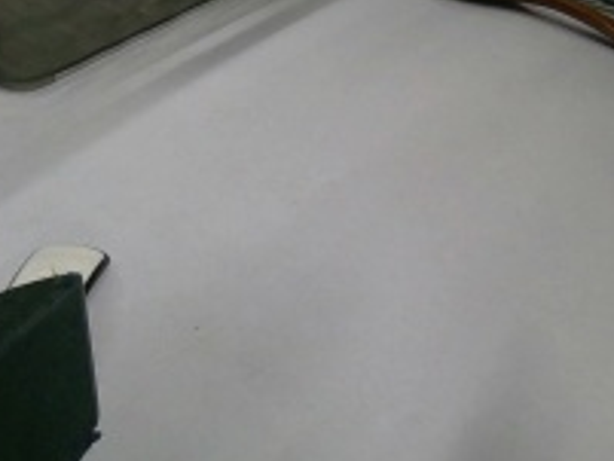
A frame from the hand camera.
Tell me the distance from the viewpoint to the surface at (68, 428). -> 78 mm
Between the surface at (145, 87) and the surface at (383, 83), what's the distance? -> 84 mm
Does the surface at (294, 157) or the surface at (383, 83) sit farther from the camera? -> The surface at (383, 83)
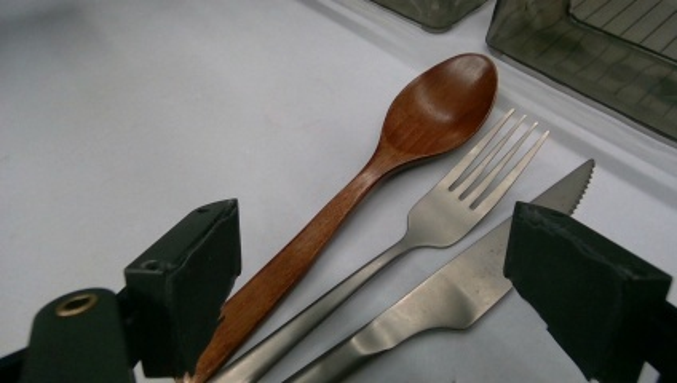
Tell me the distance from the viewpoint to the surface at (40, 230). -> 158 mm
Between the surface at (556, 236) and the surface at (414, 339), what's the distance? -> 63 mm
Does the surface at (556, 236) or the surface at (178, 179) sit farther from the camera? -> The surface at (178, 179)
